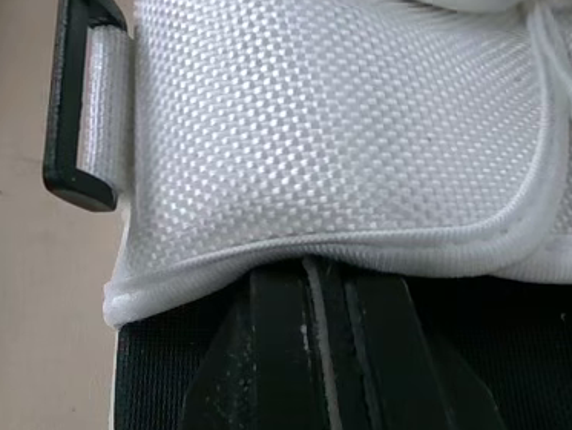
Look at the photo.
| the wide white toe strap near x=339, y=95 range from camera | 3.0 inches |
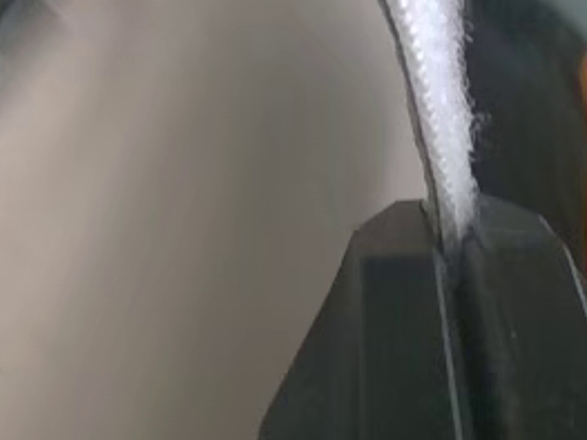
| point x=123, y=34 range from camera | 8.9 inches |
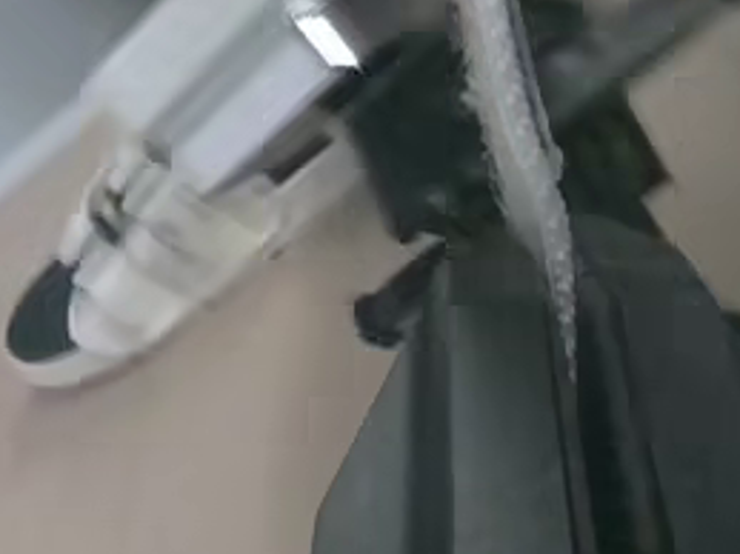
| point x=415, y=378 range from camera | 2.9 inches |
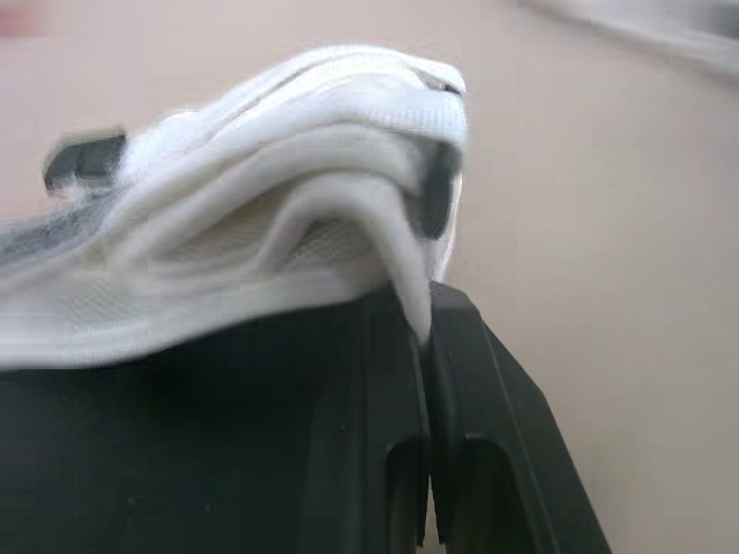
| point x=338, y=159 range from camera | 2.7 inches |
